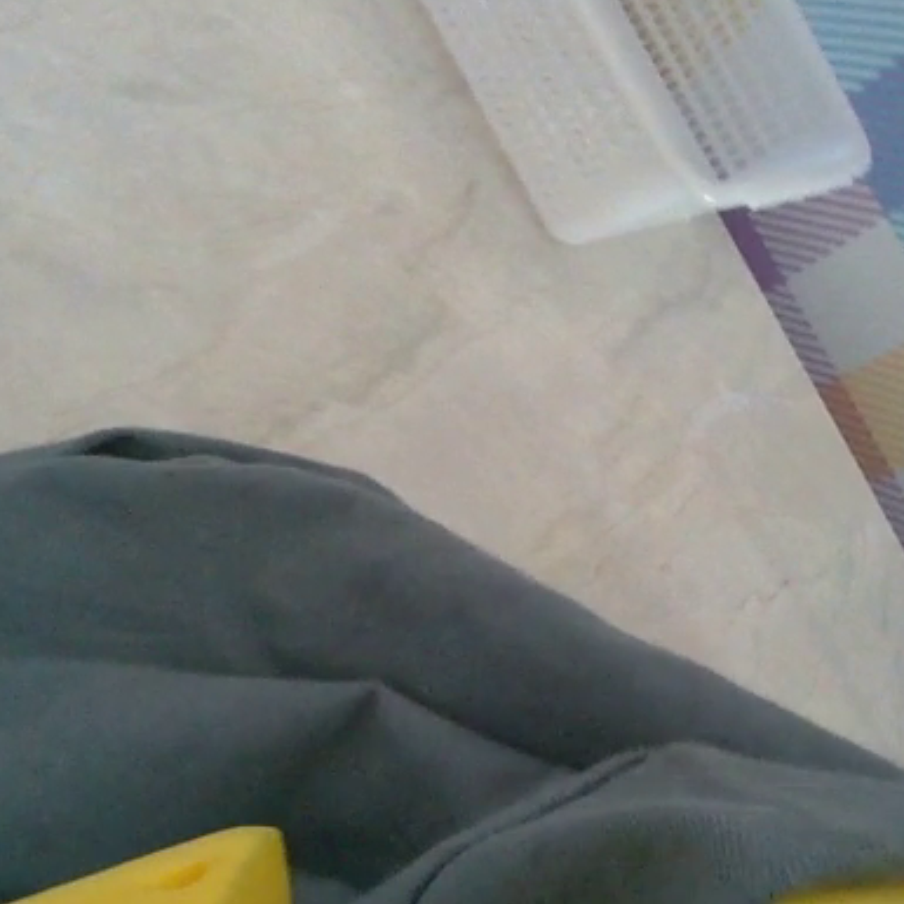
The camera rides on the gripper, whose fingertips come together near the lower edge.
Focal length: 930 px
[INFO] measured fingertip distance to the t-shirt at x=336, y=712 (metres): 0.136
